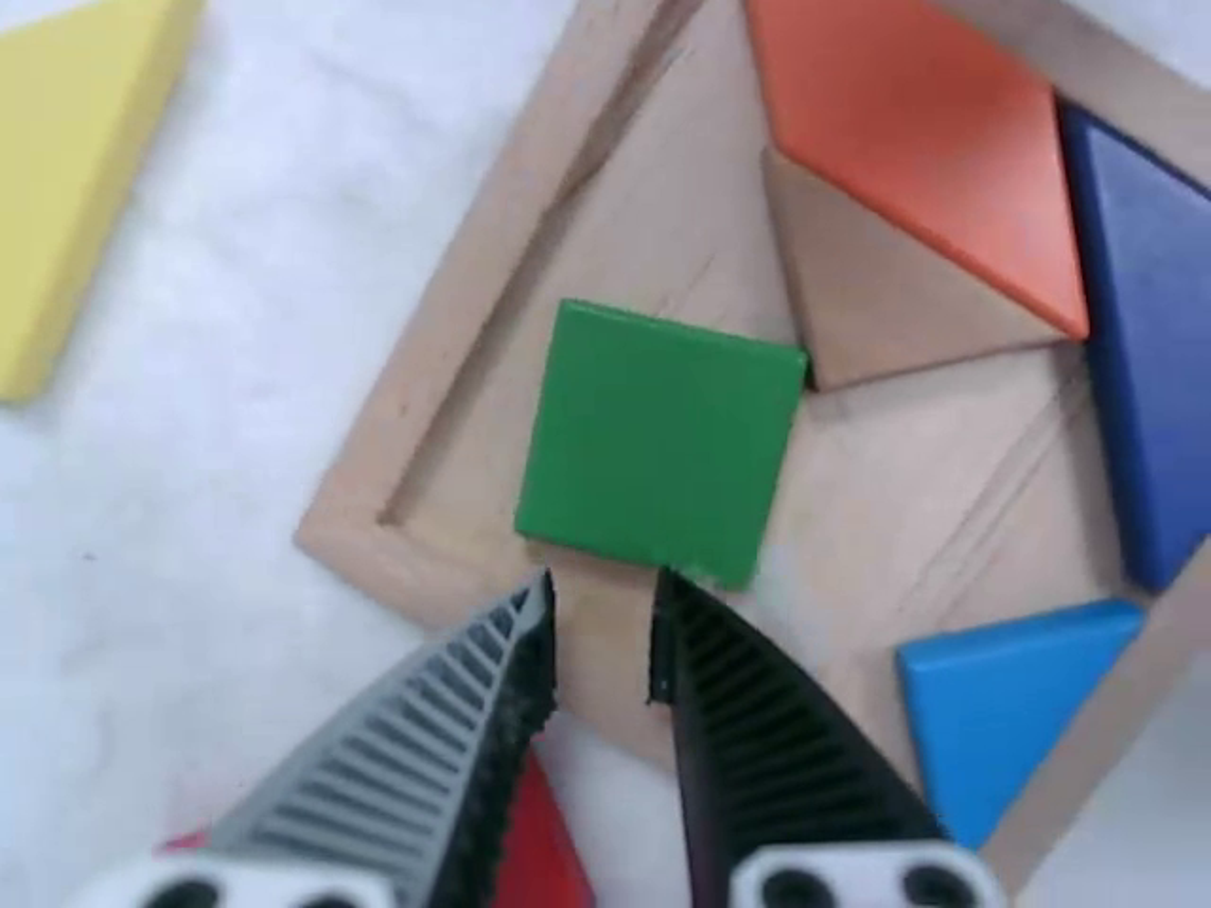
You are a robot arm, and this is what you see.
[request] Hauling the green square over to the light blue triangle at column 1003, row 698, which side of the green square is the trailing side, right or left?
[reply] Left.
[request] Plotting raw top-origin pixel (x, y) centers on a standard y-up chart, which point sits nearer the chart's top, the green square or the tan triangle at column 882, row 294?
[reply] The green square.
[request] Which direction should a lid resting on the green square be shifted in the image to cover the tan triangle at column 882, row 294 instead, left or right?
[reply] Right.
[request] If a gradient fades the image to black at its bottom edge, which of the green square or the tan triangle at column 882, row 294 would be dimmed more?
[reply] The green square.
[request] If the light blue triangle at column 1003, row 698 gets towed away from the middle of the image, which side goes last, left or right?
[reply] Left.
[request] Is the tan triangle at column 882, row 294 neither right of the centre nor in the exact middle of the photo?
[reply] No.
